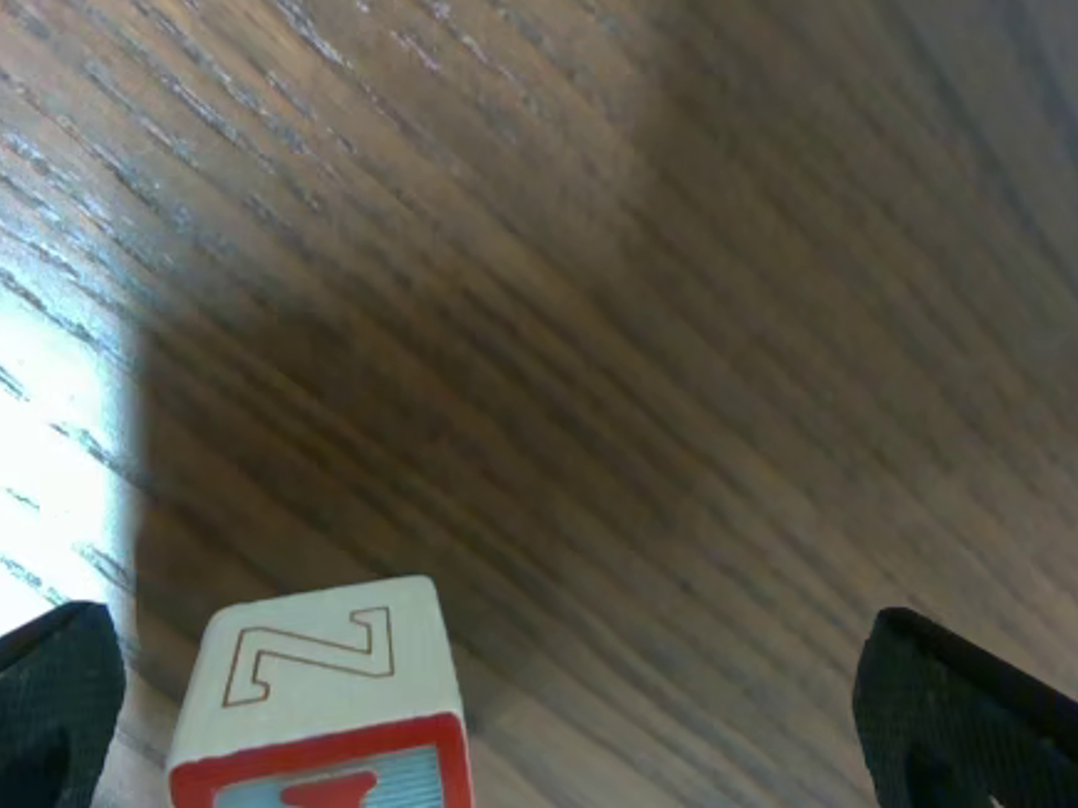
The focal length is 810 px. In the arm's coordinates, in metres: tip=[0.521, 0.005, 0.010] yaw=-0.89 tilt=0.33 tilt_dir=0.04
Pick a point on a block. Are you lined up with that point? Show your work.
Block: at (323, 717)
Going straight down, the gripper lands at: (469, 631)
Error right in the image ≈ -0.017 m
Error up in the image ≈ 0.000 m
Image right, in the arm's axes = (cos(yaw), sin(yaw)) = (cos(-0.89), sin(-0.89)) = (0.629, -0.777)
Image up, in the arm's axes = (-sin(yaw), cos(yaw)) = (0.777, 0.629)
Move = error right * image right + error up * image up = -0.017 * (0.629, -0.777) + 0.000 * (0.777, 0.629) = (-0.011, 0.013) m
Target = tip + move = (0.521, 0.005) + (-0.011, 0.013) = (0.510, 0.018) m
Distance to move = sqrt((-0.011)^2 + 0.013^2) = 0.017 m
Lined up (within 0.02 m)? 0.017 < 0.02, so yes
